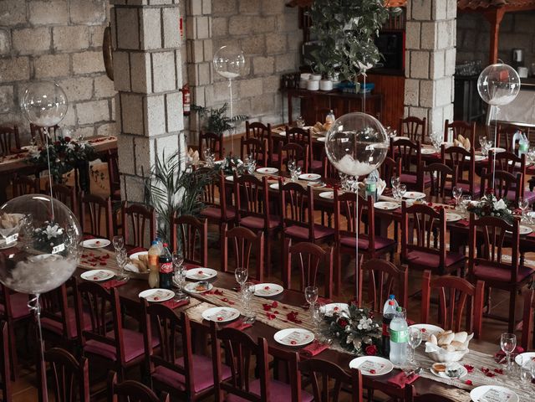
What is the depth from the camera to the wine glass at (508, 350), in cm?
420.7
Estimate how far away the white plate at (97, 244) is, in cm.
664.8
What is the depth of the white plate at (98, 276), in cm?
587.9
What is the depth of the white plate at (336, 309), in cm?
501.6
